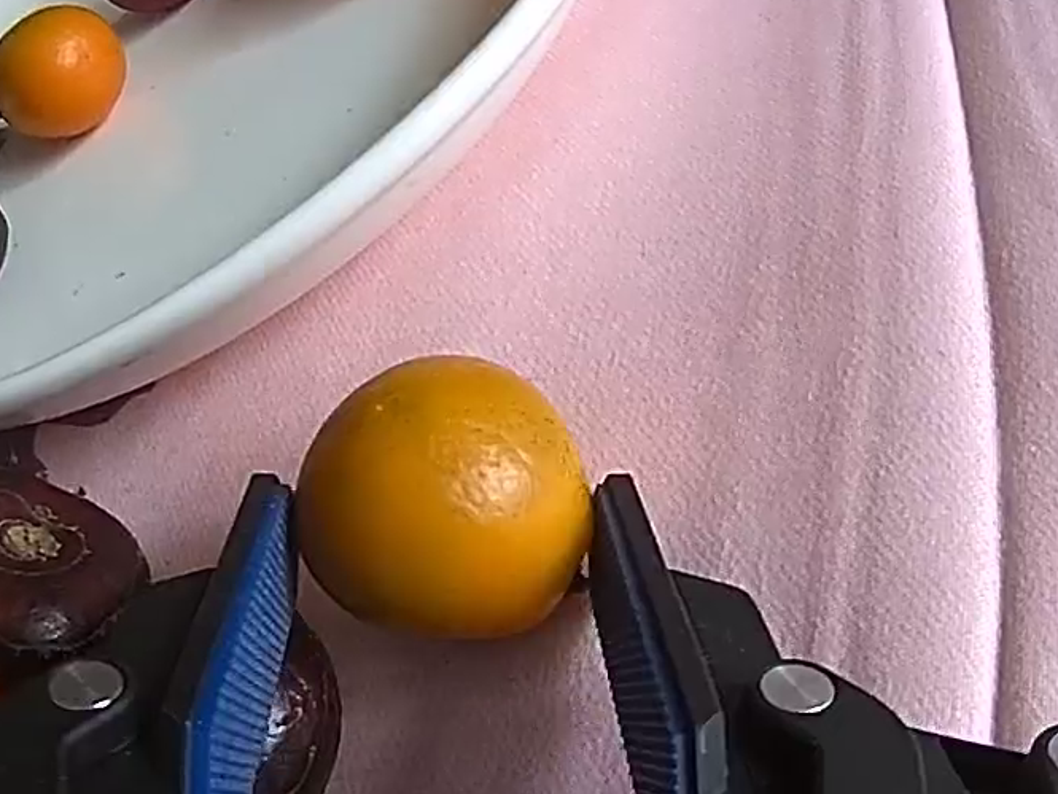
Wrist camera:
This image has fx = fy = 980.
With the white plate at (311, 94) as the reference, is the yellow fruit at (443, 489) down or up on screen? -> down
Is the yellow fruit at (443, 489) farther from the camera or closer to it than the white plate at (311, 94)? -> closer
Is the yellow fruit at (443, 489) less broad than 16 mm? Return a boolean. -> false
